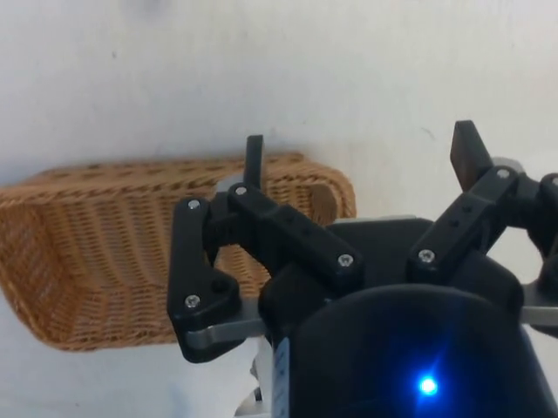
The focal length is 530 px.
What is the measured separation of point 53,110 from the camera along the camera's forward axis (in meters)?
0.415

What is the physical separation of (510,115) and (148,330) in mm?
372

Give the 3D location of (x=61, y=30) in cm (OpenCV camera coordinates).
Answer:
(-15.5, -13.3, 37.9)

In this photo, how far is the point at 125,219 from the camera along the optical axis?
46.4cm

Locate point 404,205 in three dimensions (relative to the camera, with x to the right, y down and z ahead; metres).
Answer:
(0.114, -0.012, 0.489)

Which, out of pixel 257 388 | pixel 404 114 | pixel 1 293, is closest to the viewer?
pixel 404 114

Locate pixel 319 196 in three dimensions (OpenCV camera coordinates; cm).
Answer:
(3.2, -1.8, 44.1)

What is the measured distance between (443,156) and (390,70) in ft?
0.317

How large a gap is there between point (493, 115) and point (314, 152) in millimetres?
149

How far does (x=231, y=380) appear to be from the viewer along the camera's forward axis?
2.077 ft

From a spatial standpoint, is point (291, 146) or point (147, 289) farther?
point (147, 289)

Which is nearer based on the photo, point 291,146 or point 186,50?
point 186,50

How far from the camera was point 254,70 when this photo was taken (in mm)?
404

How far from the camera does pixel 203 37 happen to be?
1.267ft

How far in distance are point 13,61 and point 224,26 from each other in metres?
0.157

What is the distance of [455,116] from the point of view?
437 mm

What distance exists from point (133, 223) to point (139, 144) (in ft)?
0.239

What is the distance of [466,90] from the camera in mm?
423

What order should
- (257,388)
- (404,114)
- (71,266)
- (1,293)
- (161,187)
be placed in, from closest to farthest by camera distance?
(161,187)
(404,114)
(71,266)
(1,293)
(257,388)

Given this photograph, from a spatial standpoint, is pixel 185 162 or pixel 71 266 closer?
pixel 185 162

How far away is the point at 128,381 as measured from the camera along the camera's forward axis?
0.628m

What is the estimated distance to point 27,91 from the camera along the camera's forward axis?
406 millimetres

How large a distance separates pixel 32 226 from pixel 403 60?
333 mm
